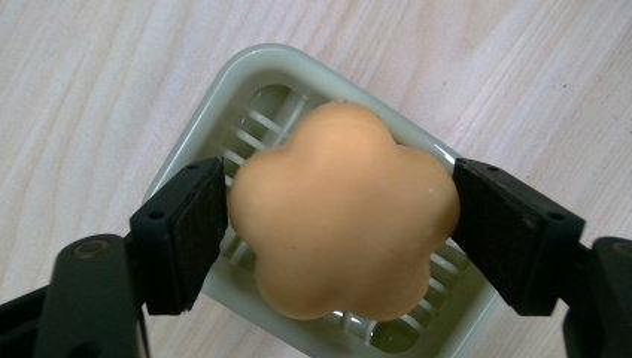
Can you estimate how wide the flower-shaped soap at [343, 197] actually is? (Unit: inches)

2 in

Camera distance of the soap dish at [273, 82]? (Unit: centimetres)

11 cm

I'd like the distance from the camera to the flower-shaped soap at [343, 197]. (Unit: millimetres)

70 mm

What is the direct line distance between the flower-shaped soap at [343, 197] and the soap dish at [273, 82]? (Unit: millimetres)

62 mm

